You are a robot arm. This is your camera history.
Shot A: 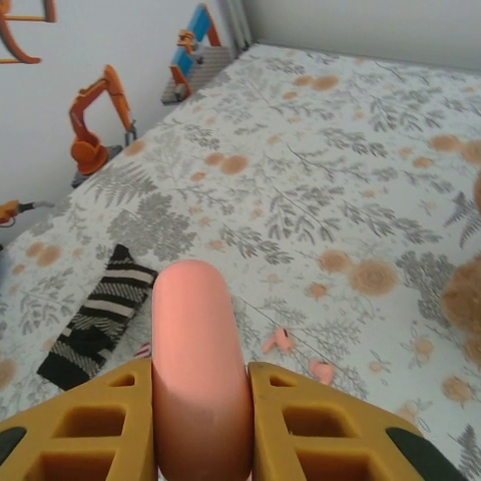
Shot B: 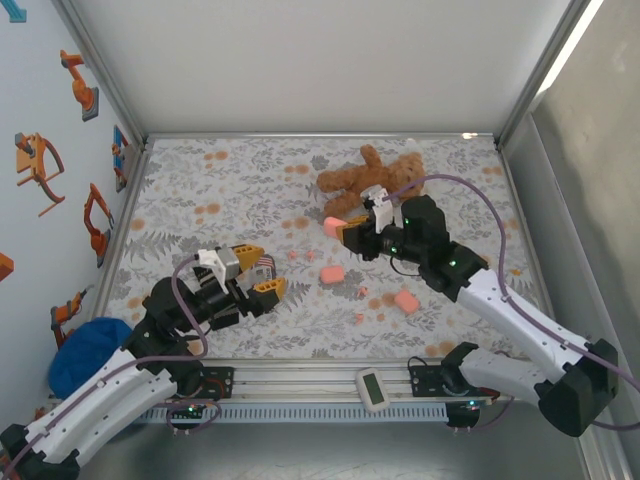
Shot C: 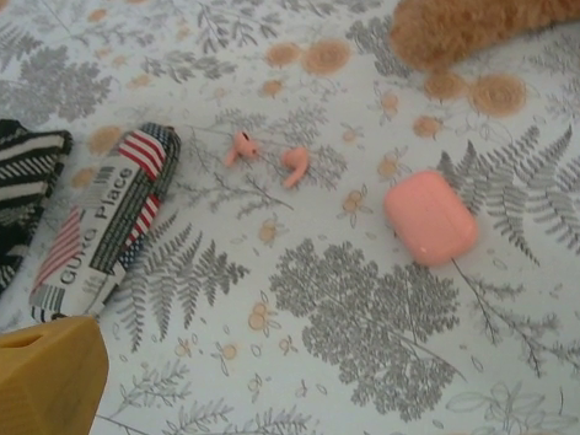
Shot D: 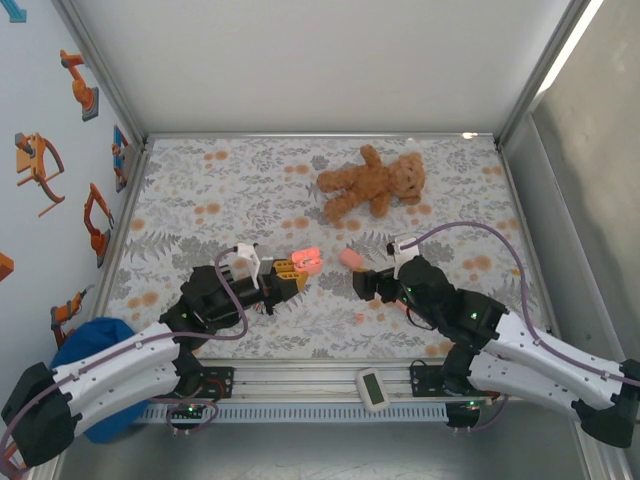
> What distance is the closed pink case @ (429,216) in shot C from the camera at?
29.3 centimetres
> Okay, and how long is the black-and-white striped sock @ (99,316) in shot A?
16.4 centimetres
